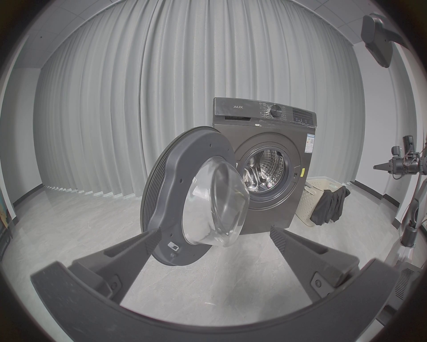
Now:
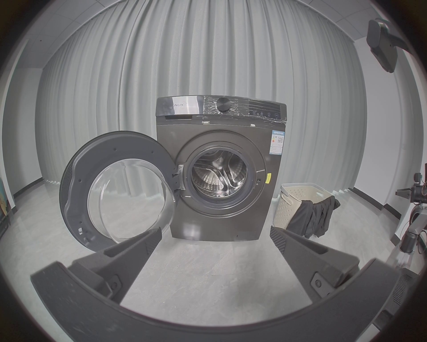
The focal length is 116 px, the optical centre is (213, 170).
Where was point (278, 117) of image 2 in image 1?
[311, 124]
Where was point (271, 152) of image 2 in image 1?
[305, 151]
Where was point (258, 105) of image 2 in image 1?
[298, 113]
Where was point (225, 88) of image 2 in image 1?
[250, 91]
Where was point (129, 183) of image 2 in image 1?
hidden
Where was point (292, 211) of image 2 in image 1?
[315, 200]
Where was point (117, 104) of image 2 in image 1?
[137, 102]
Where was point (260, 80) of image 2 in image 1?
[278, 85]
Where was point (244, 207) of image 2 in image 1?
[282, 198]
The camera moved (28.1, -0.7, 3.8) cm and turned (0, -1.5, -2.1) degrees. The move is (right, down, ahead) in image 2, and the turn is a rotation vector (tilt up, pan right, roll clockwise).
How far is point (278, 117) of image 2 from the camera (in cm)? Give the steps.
Match in image 1: (311, 124)
Lens distortion: too large to triangulate
Depth by eye ≈ 44.2 cm
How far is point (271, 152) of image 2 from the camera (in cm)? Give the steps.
Match in image 1: (305, 151)
Lens distortion: too large to triangulate
Depth by eye ≈ 50.3 cm
